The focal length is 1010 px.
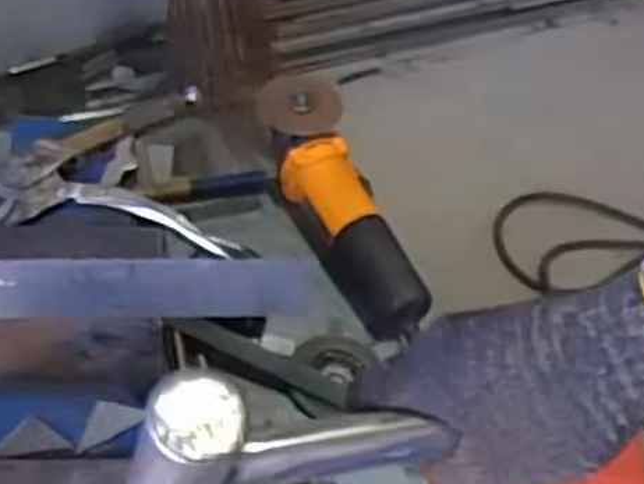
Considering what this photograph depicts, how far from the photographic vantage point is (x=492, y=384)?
1.390 feet

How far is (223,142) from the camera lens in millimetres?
1764

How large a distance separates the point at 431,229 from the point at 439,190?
8.7cm

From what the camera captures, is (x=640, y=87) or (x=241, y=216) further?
(x=640, y=87)

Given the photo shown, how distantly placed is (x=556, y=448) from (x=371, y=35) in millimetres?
1832

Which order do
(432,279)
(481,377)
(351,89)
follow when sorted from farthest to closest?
(351,89)
(432,279)
(481,377)

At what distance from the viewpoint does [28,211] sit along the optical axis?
75.3cm

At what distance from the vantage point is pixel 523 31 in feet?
7.483

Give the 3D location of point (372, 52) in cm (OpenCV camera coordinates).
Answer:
(10.6, -39.9, 214.0)

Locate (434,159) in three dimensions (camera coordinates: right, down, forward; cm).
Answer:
(20.9, -15.4, 191.7)

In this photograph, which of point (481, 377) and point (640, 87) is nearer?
point (481, 377)

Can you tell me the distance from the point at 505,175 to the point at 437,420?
5.013 ft

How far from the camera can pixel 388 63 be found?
2.125 metres

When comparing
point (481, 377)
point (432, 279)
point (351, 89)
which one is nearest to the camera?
point (481, 377)

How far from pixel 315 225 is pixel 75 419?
0.463 meters

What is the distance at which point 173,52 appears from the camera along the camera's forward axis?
6.372 ft

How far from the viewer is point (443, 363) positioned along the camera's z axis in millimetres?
440

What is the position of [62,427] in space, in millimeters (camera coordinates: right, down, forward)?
(-145, 104, 557)

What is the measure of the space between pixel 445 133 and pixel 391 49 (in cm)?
27.5

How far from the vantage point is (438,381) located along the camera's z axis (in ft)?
1.443

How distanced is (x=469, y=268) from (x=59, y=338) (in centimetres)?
121.7

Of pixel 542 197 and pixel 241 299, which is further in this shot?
pixel 542 197

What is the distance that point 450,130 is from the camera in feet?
6.553
